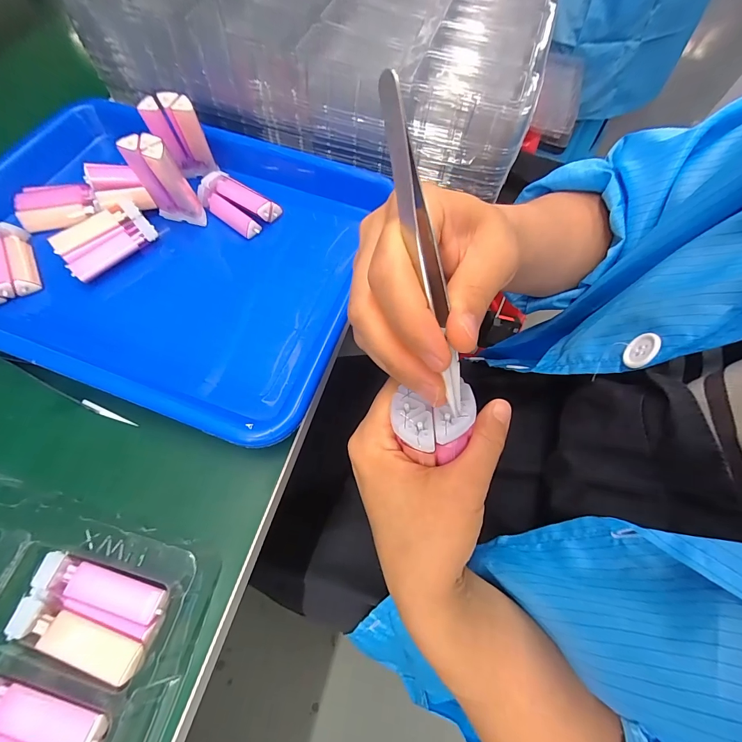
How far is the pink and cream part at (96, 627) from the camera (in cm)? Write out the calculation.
Endpoints: (29, 585), (152, 641)
True span ≈ 7.0 cm
Span in pixels = √((152 - 29)² + (641 - 585)²) = 135 px
Focal length ≈ 360 px
Distance = focal length · true span / span in pixels = 360 · 7.0 / 135 = 18.7 cm
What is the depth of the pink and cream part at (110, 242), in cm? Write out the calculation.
Endpoints: (64, 264), (143, 214)
True span ≈ 7.5 cm
Span in pixels = √((143 - 64)² + (264 - 214)²) = 93 px
Distance = focal length · true span / span in pixels = 360 · 7.5 / 93 = 29.0 cm
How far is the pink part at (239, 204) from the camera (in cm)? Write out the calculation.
Endpoints: (201, 179), (273, 222)
True span ≈ 7.2 cm
Span in pixels = √((273 - 201)² + (222 - 179)²) = 84 px
Distance = focal length · true span / span in pixels = 360 · 7.2 / 84 = 30.9 cm
